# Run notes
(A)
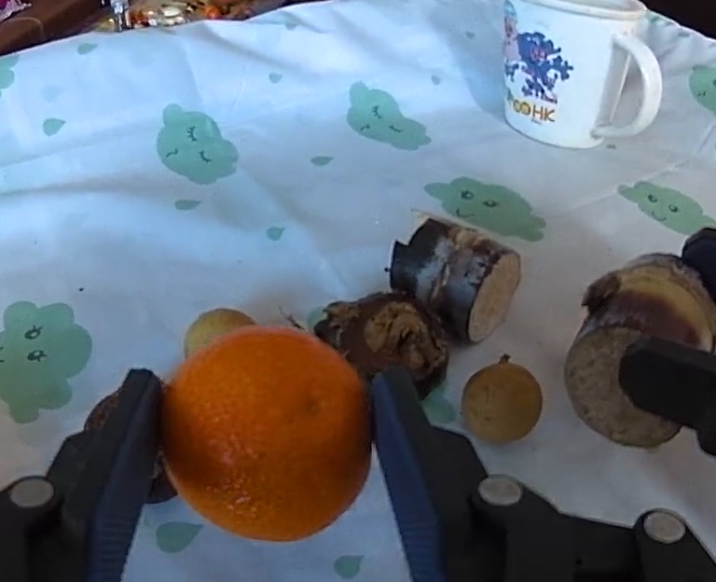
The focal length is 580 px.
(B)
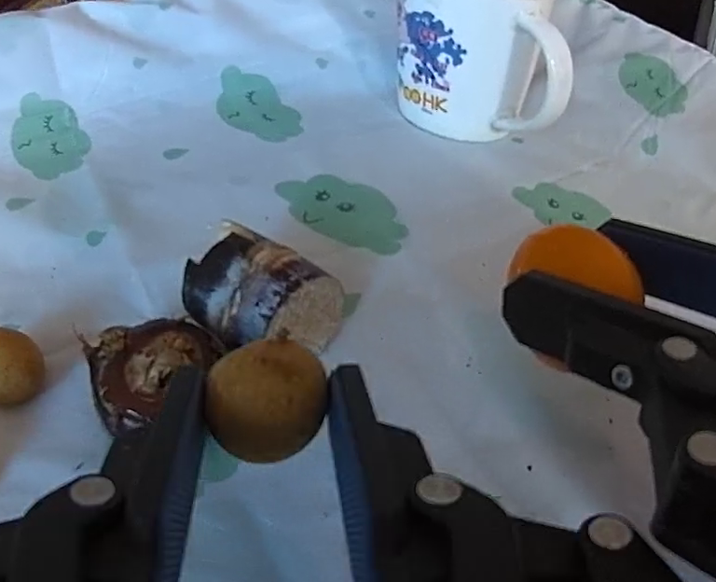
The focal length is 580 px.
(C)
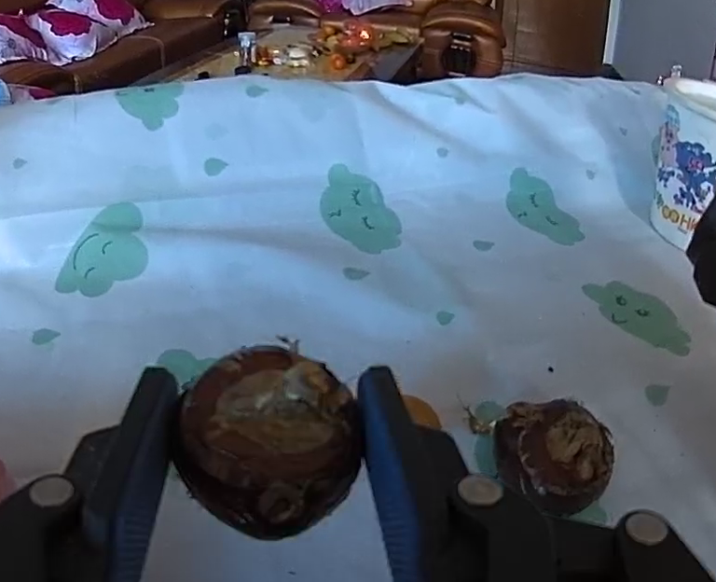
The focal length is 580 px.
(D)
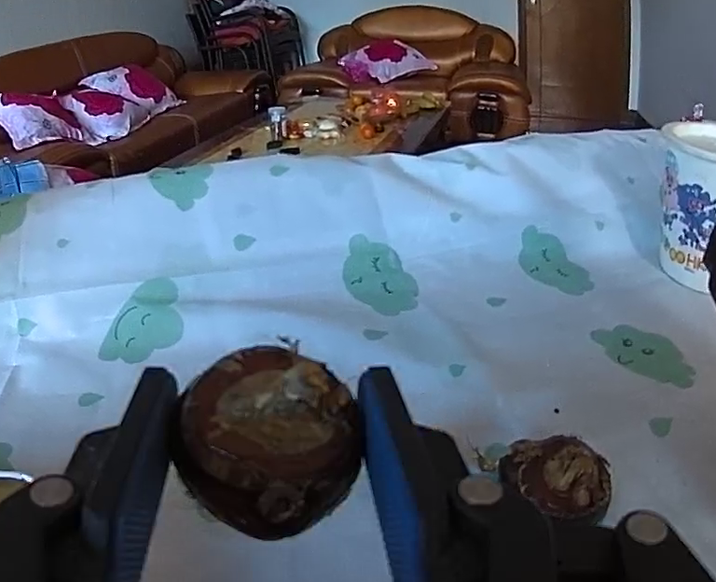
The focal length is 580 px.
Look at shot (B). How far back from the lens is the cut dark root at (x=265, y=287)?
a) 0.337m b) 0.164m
b
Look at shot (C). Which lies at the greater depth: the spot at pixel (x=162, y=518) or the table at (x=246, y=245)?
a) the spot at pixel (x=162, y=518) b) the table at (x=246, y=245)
b
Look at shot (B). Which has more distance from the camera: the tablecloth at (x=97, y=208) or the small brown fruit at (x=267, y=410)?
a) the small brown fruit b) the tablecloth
b
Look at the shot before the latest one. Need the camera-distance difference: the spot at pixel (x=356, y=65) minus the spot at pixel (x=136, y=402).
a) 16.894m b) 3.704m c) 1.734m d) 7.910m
c
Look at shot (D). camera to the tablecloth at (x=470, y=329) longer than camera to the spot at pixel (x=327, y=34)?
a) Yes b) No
b
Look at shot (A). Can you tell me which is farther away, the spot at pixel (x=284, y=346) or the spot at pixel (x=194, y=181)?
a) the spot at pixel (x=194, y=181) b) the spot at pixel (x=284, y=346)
a
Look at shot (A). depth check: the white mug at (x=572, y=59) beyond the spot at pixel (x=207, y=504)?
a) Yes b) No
a
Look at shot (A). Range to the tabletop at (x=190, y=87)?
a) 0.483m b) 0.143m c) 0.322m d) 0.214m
c
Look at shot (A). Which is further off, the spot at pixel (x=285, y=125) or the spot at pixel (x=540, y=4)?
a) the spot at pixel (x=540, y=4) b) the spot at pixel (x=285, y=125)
b
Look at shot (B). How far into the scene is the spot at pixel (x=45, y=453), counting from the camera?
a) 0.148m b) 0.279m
a
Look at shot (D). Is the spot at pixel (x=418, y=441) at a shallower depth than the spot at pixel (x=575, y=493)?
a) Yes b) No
a
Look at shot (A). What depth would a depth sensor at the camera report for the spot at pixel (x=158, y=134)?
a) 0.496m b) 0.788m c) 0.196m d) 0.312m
d
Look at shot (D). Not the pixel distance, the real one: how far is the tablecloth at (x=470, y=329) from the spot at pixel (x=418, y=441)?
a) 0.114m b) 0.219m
b
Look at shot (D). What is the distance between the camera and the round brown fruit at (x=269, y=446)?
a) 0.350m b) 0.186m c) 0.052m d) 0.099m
d
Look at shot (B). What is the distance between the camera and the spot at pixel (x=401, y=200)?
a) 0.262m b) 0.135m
a
